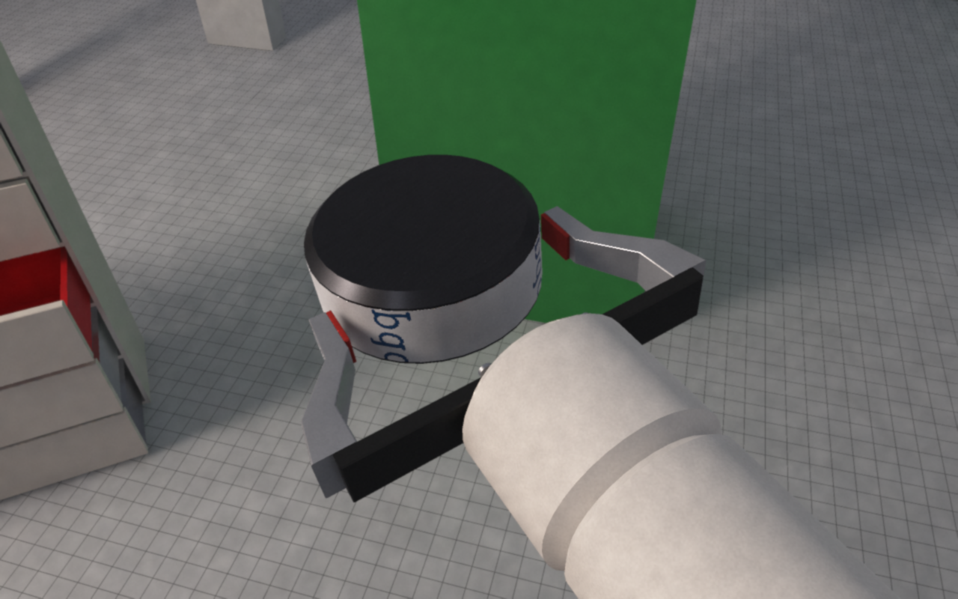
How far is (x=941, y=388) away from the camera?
119.3 cm

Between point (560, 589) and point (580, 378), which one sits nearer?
point (580, 378)

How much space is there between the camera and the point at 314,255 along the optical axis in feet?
0.841

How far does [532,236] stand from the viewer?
25.6 centimetres

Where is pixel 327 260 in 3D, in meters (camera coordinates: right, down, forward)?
(-0.051, -0.013, 0.252)

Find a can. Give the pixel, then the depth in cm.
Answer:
[426,257], 24.9 cm

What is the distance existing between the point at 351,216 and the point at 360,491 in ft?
0.334

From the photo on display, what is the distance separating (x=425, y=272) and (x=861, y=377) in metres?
1.169

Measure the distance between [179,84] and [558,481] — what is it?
6.874 ft

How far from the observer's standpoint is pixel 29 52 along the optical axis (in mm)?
2168

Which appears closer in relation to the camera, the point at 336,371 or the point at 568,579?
the point at 568,579

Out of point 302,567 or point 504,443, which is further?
point 302,567

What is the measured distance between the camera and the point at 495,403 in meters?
0.199

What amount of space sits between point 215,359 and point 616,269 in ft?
3.703

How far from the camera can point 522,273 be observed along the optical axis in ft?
0.829

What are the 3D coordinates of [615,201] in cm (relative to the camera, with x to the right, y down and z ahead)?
(20.2, -14.5, 110.2)

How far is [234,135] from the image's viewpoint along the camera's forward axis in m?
1.806

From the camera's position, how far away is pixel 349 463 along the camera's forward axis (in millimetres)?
204
